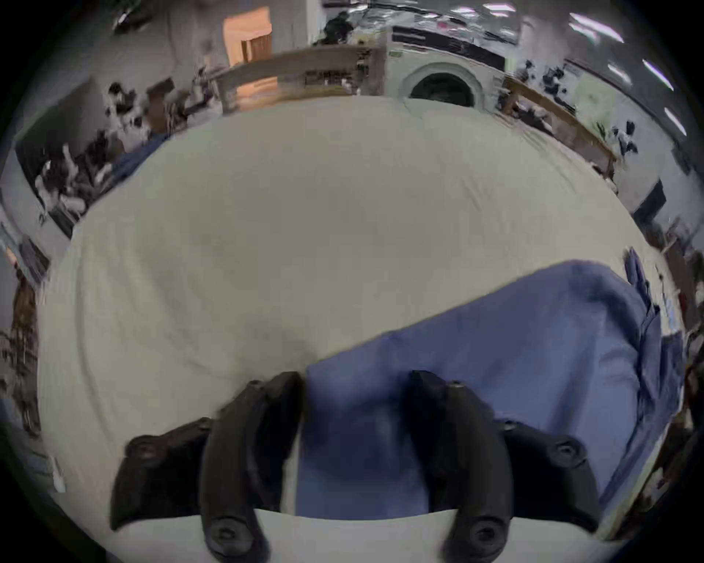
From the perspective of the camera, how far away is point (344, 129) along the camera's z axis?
0.889ft

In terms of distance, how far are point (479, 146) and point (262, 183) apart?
0.32m

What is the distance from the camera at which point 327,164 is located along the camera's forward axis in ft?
0.68

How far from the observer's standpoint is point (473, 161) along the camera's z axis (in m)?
0.21

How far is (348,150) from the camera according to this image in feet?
0.74

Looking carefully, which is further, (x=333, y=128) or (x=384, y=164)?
(x=333, y=128)

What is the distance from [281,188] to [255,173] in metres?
0.06

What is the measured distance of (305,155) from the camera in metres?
0.23

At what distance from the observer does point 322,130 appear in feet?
0.90

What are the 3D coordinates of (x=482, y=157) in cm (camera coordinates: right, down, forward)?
(18.2, -17.4, 22.1)

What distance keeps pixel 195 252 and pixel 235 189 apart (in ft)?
0.30

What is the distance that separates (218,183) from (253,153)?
0.08 meters

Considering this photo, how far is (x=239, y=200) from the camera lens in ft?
0.60

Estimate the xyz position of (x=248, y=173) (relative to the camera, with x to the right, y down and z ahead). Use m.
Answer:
(-0.128, -0.134, 0.214)

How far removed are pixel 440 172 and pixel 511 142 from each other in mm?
281

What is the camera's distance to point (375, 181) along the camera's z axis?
0.609ft

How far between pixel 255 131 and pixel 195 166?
13.8cm

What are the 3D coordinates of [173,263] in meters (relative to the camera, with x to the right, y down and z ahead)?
(-0.166, -0.017, 0.147)

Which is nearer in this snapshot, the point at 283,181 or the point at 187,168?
the point at 283,181

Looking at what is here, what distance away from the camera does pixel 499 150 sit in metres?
0.24

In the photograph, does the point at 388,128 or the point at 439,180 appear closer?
the point at 439,180
